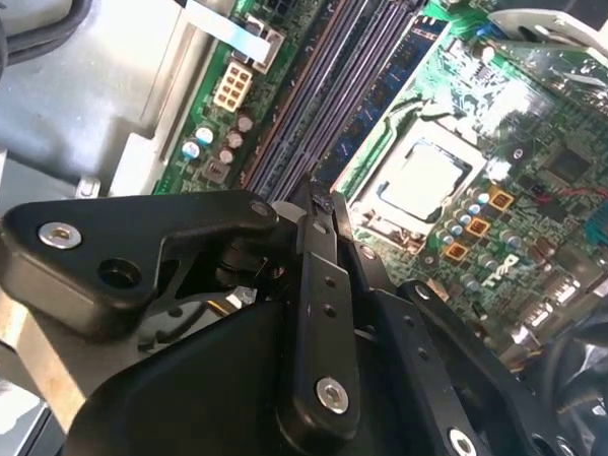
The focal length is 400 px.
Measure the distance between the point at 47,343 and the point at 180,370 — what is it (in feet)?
0.072

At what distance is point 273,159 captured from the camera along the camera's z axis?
194mm

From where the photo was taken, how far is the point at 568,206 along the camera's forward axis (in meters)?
0.225

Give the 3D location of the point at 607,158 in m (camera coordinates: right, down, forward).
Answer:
(0.162, -0.037, 0.212)

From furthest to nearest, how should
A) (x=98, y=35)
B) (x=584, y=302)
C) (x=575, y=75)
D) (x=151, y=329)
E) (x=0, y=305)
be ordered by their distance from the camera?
(x=151, y=329) > (x=584, y=302) > (x=98, y=35) > (x=575, y=75) > (x=0, y=305)

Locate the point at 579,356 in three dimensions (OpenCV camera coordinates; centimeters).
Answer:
(13.5, 6.3, 19.6)

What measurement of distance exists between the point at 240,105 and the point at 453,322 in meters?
0.126

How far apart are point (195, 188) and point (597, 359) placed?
21.2 cm

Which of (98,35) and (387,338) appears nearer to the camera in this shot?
(387,338)

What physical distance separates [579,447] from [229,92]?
16.4 centimetres

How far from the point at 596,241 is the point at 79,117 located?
0.947ft

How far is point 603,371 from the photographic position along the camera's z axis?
0.183m

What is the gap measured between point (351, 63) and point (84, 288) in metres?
0.149

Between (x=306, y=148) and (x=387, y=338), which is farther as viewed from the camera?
(x=306, y=148)

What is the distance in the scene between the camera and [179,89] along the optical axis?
0.193m

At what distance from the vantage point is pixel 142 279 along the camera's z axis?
0.071 m

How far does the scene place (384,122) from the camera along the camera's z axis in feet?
0.639

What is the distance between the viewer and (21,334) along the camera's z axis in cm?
6.8

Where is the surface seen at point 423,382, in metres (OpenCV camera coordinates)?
(0.022, 0.029, 0.074)

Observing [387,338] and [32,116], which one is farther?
[32,116]

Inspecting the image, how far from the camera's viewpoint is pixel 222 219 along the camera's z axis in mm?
99

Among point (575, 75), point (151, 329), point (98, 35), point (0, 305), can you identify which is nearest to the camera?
point (0, 305)

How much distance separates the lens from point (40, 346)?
2.56 inches
